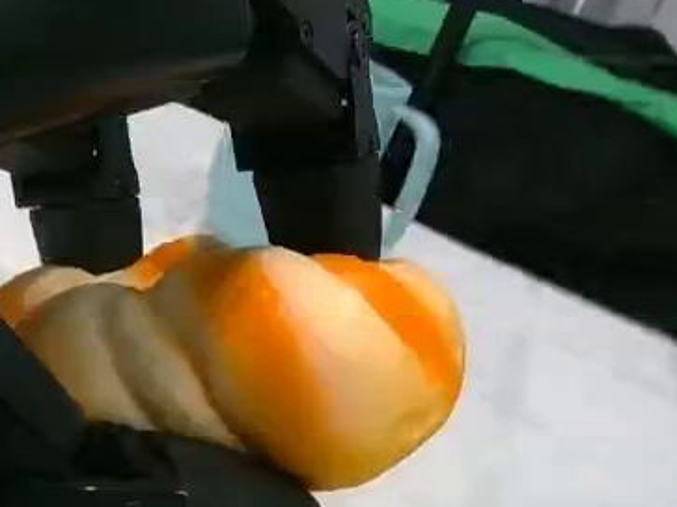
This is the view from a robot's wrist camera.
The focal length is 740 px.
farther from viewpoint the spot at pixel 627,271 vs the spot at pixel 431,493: The spot at pixel 627,271
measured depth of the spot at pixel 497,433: 12.0 inches
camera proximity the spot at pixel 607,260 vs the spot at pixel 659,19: The spot at pixel 607,260
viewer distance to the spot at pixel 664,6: 70.7 inches
